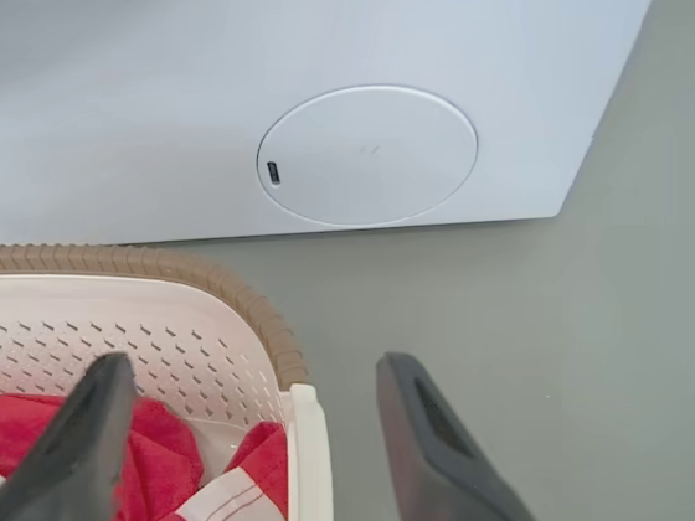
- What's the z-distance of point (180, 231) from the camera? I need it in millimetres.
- 360 mm from the camera.
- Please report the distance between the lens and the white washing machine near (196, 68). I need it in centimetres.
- It's 23.6 cm away.
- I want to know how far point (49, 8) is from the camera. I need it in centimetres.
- It's about 20.2 cm away.
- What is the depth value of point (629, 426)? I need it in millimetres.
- About 328 mm.
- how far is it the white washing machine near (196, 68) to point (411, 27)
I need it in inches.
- ~3.2 in
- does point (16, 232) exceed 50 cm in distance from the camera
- No.
